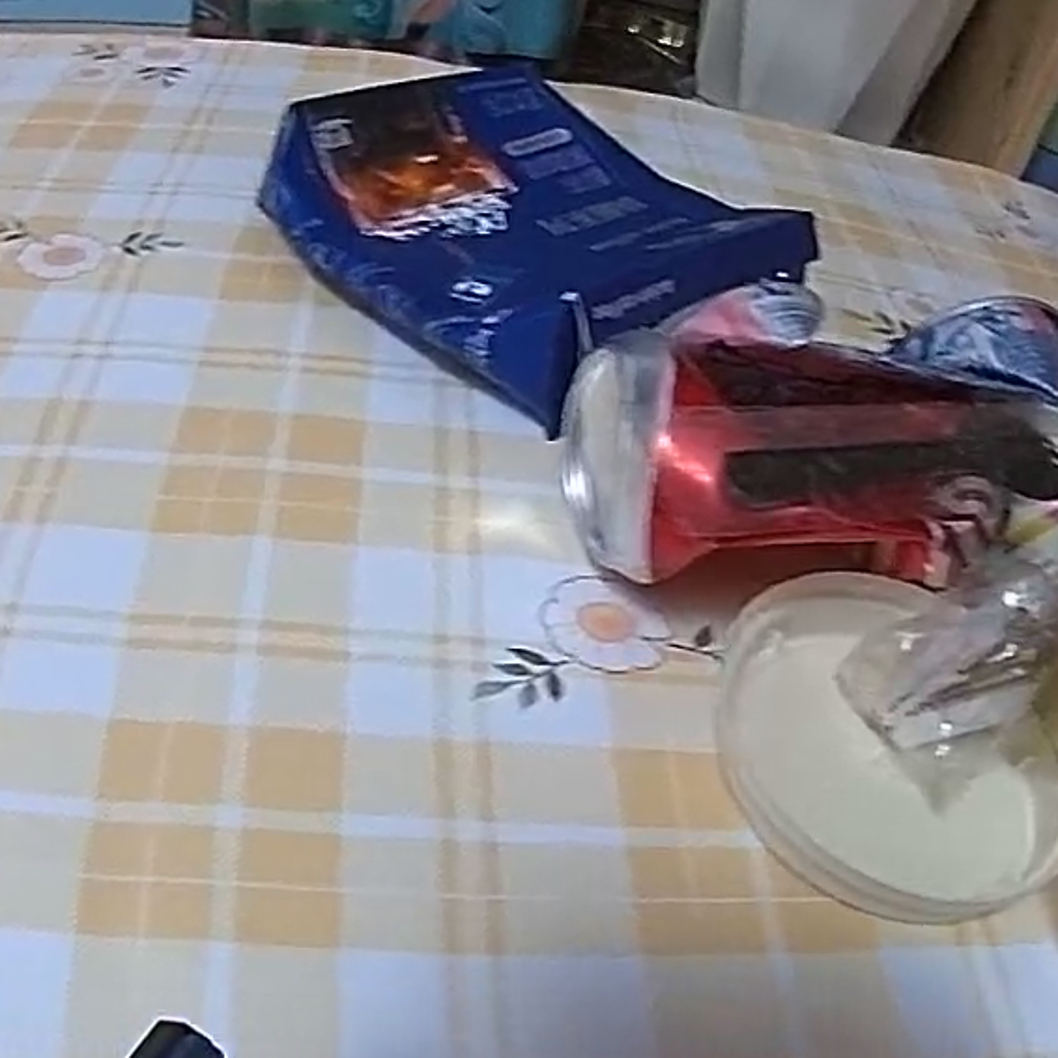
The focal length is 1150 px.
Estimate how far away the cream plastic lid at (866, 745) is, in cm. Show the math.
True size ≈ 8.9 cm
Edge pixels: (749, 605), (1002, 908)
Apparent size = √((1002 − 749)² + (908 − 605)²) = 395 px
Distance from the camera = focal length × true size ÷ apparent size = 1150 × 8.9 ÷ 395 = 25.9 cm
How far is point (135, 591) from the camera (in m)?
0.234
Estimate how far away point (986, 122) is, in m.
0.574
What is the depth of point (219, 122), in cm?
38.8
